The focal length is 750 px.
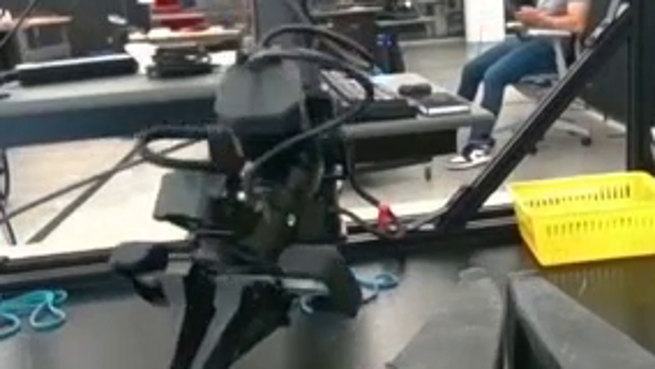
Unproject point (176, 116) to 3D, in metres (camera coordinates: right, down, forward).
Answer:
(-0.218, -0.101, 1.147)

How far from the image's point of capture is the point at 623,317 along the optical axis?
0.57m

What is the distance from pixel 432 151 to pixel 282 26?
55.4cm

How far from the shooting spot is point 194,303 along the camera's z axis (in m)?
0.52

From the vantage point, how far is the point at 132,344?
0.65 meters

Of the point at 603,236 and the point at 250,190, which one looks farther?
the point at 603,236

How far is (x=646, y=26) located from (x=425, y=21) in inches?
148.17

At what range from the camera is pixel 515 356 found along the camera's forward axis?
8.8cm

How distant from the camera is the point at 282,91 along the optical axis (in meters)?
0.53

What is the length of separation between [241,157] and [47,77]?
0.87m

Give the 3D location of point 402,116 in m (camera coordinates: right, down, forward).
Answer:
(0.114, -0.101, 1.107)

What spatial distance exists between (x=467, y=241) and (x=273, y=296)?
1.028 ft

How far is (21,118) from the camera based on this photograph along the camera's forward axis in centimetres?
115.4

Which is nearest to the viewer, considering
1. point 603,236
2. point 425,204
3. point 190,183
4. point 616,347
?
point 616,347

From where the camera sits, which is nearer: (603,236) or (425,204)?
(603,236)

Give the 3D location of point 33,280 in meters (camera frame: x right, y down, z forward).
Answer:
(-0.290, 0.096, 0.798)

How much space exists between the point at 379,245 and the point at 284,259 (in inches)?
10.65

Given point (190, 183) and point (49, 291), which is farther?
point (49, 291)

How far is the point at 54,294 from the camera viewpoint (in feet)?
2.52

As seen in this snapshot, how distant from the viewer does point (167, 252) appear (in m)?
0.56

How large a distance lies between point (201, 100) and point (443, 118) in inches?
14.12

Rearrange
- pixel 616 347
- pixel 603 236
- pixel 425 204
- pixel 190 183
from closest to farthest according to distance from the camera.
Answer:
pixel 616 347, pixel 190 183, pixel 603 236, pixel 425 204

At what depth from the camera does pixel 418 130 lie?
1.09 m
